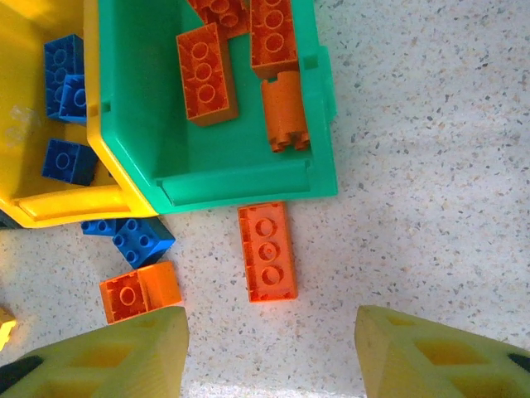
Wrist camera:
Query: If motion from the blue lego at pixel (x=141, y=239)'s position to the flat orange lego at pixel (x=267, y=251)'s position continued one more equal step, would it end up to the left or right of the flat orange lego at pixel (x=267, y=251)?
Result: right
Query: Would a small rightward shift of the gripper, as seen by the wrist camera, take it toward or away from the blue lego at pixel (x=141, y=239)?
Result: away from
